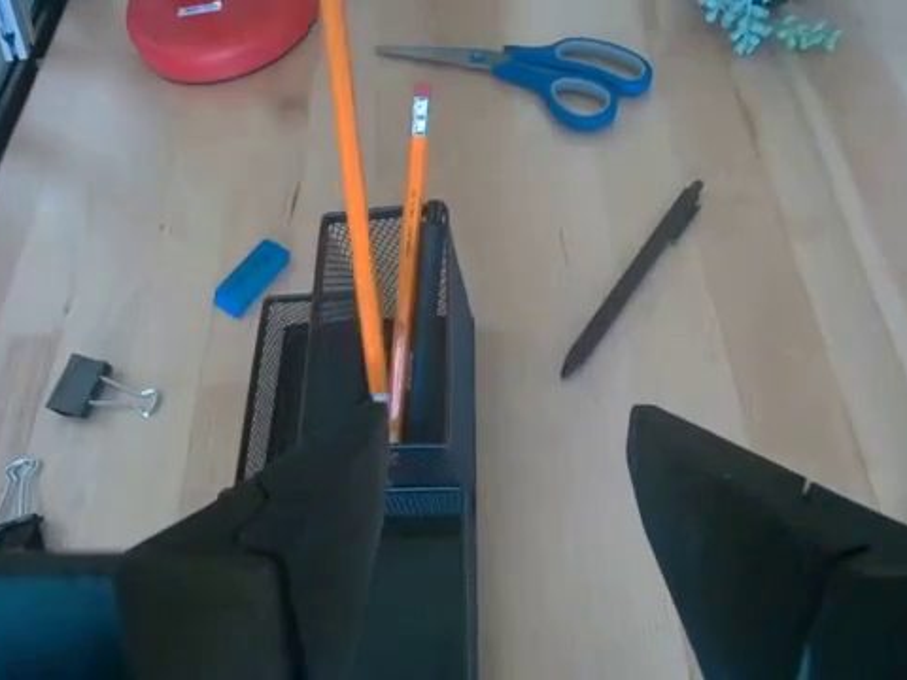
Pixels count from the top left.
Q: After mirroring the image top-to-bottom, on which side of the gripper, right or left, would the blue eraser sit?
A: left
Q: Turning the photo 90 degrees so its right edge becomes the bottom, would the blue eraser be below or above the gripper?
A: above
